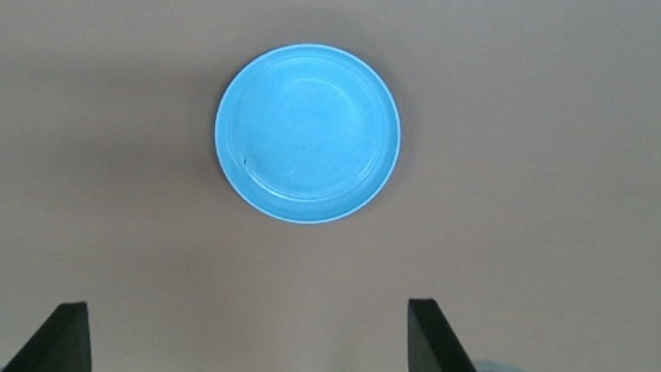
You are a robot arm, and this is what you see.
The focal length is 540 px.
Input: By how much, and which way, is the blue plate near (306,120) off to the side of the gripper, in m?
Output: right: 0.040 m
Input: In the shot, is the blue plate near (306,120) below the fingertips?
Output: no
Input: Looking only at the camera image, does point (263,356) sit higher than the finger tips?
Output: no
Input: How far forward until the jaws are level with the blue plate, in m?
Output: approximately 0.433 m
